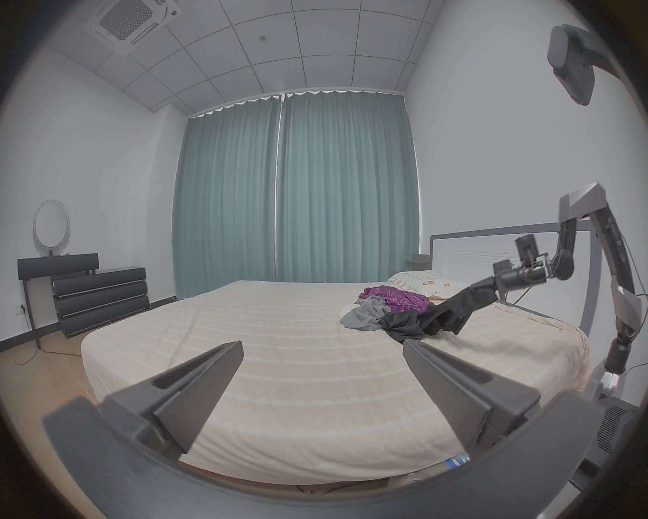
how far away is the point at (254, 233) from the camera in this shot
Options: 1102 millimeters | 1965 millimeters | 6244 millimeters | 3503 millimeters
1965 millimeters
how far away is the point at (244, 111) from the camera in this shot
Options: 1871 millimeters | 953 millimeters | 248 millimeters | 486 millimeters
1871 millimeters
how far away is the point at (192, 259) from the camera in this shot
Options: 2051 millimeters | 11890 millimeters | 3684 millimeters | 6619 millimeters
2051 millimeters
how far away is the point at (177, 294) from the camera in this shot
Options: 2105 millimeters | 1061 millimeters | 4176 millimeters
2105 millimeters
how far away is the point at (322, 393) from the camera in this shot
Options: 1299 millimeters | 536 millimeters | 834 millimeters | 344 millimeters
344 millimeters
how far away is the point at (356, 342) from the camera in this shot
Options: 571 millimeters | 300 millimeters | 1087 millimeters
571 millimeters
